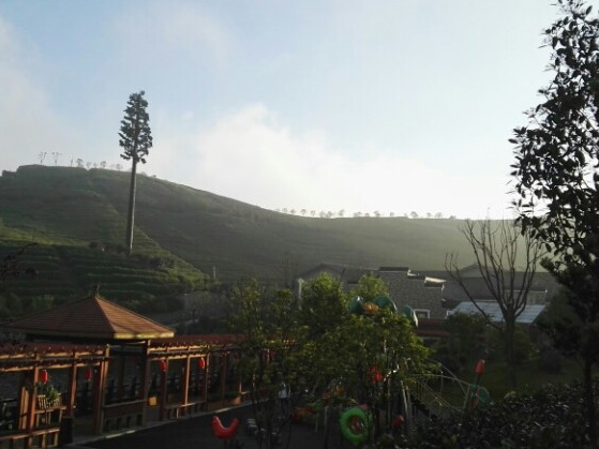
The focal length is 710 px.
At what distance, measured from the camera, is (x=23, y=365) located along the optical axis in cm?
1788

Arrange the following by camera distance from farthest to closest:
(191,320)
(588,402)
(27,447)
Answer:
1. (191,320)
2. (27,447)
3. (588,402)

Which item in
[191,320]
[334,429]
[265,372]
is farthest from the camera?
[191,320]

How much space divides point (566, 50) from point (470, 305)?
39.4 m

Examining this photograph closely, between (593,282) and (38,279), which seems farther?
(38,279)

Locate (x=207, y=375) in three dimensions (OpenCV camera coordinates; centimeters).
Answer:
(-342, 551, 2661)

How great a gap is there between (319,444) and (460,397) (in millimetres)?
7940

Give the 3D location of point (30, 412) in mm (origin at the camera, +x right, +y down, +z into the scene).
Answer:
(-6935, 4802, 18449)

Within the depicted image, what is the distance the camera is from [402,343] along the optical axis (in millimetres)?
16453

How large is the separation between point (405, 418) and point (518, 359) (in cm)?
1118

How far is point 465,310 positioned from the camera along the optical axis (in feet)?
144

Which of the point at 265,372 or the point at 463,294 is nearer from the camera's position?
the point at 265,372

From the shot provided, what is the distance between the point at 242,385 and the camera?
3030 centimetres

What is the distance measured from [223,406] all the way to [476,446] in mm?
22682

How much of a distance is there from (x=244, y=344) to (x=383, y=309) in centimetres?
325

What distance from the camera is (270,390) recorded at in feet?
47.8

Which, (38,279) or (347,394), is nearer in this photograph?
(347,394)

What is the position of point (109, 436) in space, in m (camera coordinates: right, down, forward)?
(-5.59, 6.19, 21.23)

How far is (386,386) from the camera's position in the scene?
17.5 meters

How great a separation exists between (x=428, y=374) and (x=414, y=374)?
0.44 metres

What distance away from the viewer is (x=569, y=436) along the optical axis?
7.10 m

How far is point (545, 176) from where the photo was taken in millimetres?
7816

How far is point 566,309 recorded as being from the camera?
1263 inches
